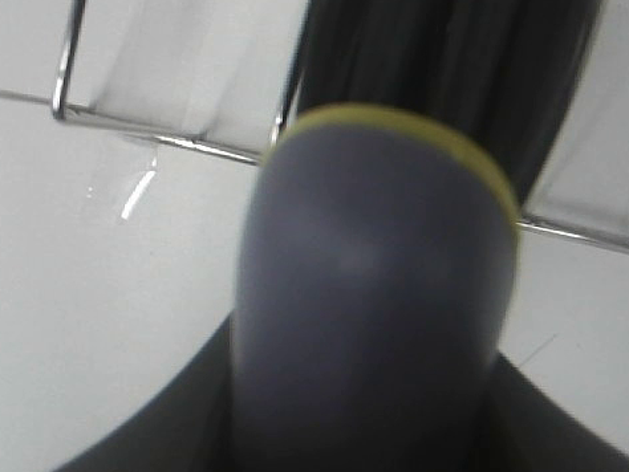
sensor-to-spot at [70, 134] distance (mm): 217
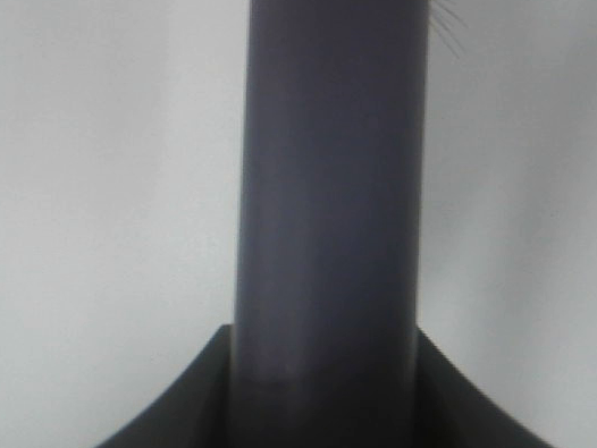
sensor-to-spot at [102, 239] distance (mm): 308
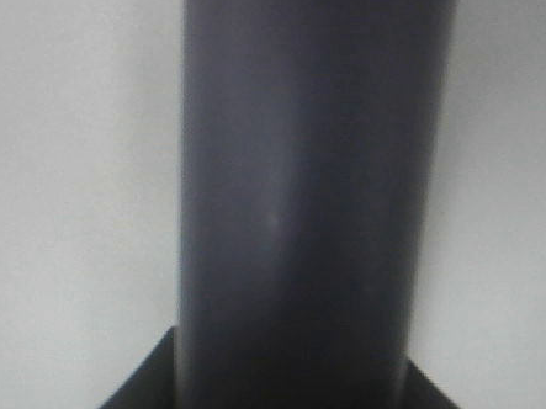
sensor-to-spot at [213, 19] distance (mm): 76
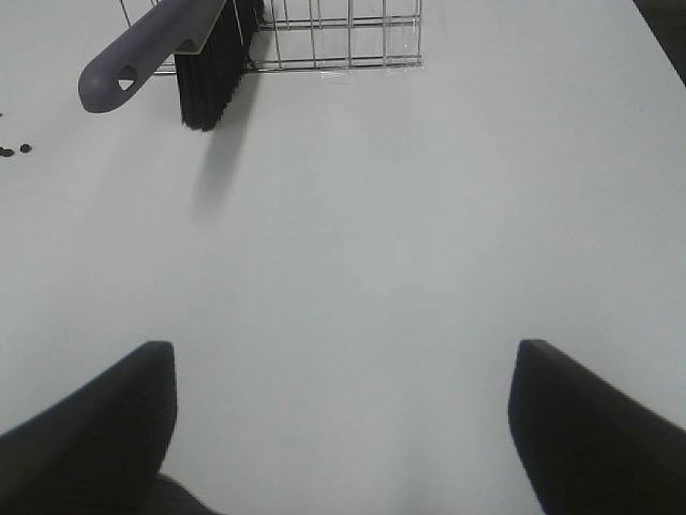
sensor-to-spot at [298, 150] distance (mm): 495
